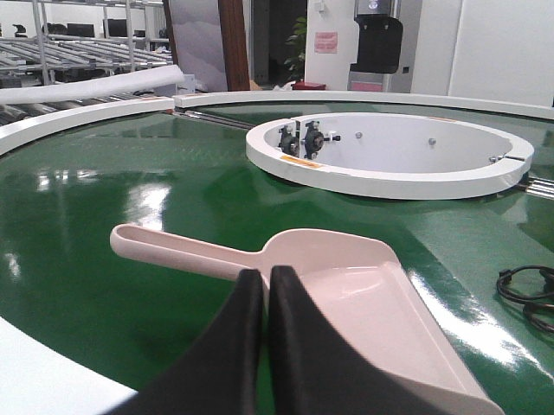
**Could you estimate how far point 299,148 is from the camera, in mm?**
1152 mm

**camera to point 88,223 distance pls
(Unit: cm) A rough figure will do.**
59 cm

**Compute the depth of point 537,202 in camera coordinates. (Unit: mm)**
691 mm

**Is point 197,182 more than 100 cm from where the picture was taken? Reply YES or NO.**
NO

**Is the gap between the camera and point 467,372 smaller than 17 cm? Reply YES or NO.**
NO

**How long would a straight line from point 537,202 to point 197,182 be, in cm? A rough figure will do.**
56 cm

